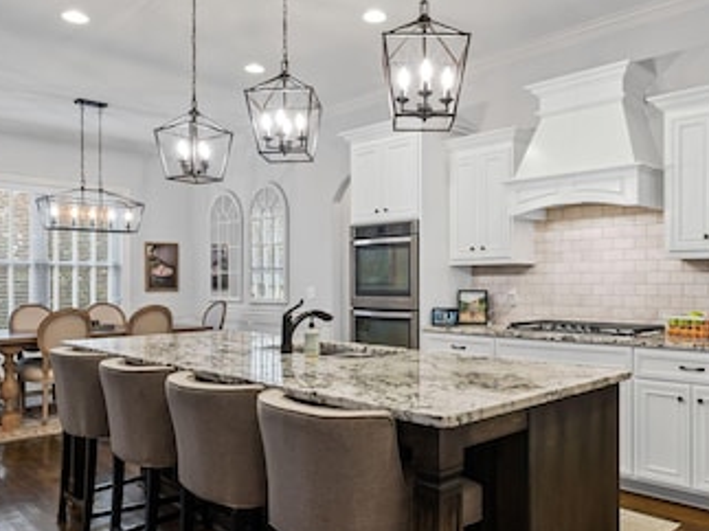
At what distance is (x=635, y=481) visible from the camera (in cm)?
381

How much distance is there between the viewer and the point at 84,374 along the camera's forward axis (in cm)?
319

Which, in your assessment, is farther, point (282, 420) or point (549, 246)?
point (549, 246)

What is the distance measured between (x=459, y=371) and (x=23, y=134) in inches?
288

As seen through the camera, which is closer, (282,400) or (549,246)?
(282,400)

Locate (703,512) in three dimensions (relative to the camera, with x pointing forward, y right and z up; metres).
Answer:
(3.53, 1.94, -1.37)

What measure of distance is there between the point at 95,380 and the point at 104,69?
359cm

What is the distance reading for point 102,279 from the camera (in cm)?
876

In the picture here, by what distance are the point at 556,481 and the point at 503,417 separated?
0.38m

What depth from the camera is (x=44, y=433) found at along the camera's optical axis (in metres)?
5.61

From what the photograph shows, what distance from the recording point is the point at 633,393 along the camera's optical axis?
3760mm

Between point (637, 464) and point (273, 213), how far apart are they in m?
5.09

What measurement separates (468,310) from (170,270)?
5354 mm

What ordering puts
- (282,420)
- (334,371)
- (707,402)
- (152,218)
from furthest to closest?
(152,218), (707,402), (334,371), (282,420)

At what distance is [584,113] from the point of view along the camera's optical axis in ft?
14.1

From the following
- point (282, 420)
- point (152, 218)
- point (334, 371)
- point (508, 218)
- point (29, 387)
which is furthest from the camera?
point (152, 218)

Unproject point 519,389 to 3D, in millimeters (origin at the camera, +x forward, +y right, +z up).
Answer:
(2080, 531, -400)

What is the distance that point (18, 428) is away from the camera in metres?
5.75

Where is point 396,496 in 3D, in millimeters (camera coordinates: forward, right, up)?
(1856, 122, -662)

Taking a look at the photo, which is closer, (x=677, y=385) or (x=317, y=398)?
(x=317, y=398)

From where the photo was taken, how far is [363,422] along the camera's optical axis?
70.8 inches

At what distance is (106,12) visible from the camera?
4.65 metres

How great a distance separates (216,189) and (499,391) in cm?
732
